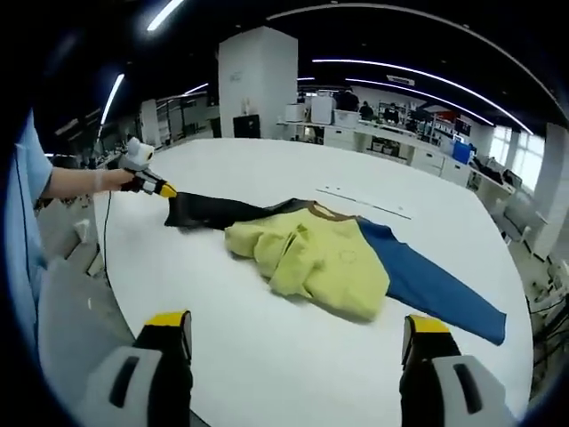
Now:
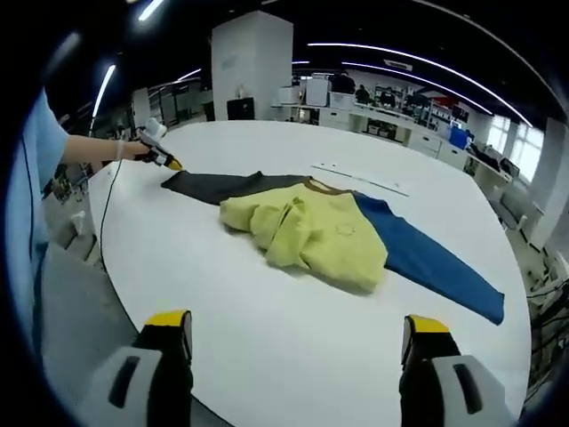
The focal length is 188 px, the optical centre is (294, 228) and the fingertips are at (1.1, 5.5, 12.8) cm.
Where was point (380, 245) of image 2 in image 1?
[382, 272]
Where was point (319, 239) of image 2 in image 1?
[323, 268]
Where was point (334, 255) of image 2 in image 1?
[338, 285]
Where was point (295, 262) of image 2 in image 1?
[298, 292]
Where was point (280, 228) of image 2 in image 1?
[284, 256]
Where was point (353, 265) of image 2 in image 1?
[356, 294]
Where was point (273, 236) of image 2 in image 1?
[276, 264]
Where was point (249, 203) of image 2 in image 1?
[253, 230]
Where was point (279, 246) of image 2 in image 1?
[282, 275]
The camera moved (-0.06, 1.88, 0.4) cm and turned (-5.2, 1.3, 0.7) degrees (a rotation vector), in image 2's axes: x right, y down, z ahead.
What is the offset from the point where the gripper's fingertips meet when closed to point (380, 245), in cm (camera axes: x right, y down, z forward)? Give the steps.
Match in image 1: (382, 272)
Lens distortion: small
With the camera's turn undone = (382, 272) rotated by (5.2, -1.3, -0.7) degrees = (376, 253)
Parallax in y = 253 − 245 = 8 px, too small to triangulate
Depth by eye ≈ 29.5 cm
Right of the camera ≈ 14.5 cm
Down from the camera ≈ 2.8 cm
From the fingertips = (right, down, depth) − fingertips = (14.5, 2.8, 29.5) − (1.1, 5.5, 12.8) = (13.4, -2.7, 16.7) cm
Would the fingertips close on that exact spot? no
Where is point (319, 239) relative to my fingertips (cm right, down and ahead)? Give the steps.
Match in image 1: (323, 268)
Lens distortion: too large to triangulate
Depth by eye ≈ 28.9 cm
Right of the camera = (x − centre x) × depth ÷ focal length = (319 − 294) × 28.9 ÷ 188 = 3.8 cm
Down from the camera = (y − centre y) × depth ÷ focal length = (239 − 228) × 28.9 ÷ 188 = 1.7 cm
From the fingertips = (right, down, depth) − fingertips = (3.8, 1.7, 28.9) − (1.1, 5.5, 12.8) = (2.7, -3.8, 16.1) cm
Would the fingertips close on that exact spot? no
